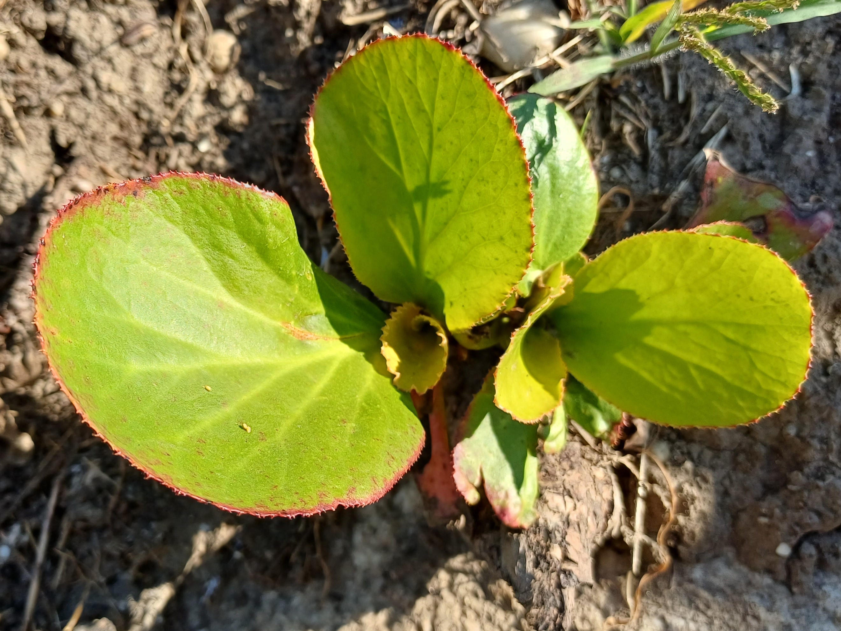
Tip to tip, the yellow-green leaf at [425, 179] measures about 0.090 metres.
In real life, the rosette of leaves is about 0.231 metres long.
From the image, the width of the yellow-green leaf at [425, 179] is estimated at 0.058 metres.
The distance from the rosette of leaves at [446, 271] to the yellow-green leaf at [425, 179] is 0.033 metres.
